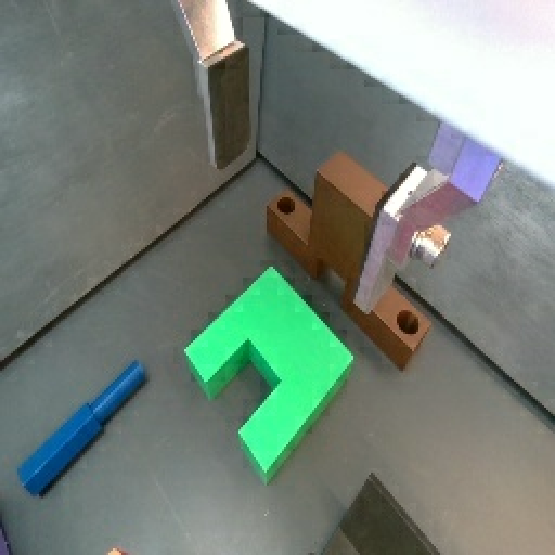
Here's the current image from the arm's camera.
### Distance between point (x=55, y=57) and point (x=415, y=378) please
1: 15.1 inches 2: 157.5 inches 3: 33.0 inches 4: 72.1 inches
1

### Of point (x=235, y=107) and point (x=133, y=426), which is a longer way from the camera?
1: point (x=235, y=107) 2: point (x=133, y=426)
2

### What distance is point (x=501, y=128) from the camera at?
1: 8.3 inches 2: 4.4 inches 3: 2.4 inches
3

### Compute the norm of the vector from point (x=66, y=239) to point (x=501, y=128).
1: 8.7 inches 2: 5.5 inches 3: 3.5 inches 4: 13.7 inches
4

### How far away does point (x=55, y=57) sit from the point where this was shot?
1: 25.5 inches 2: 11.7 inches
2

